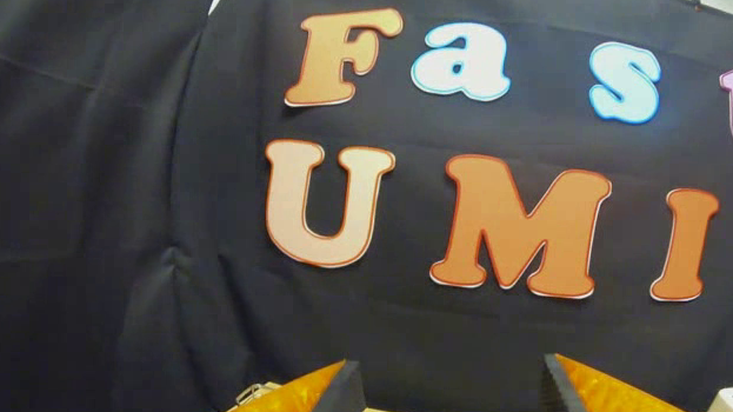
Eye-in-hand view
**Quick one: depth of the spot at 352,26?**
0.910 metres

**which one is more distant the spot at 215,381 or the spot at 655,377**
the spot at 215,381

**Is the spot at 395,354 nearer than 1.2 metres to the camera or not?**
yep

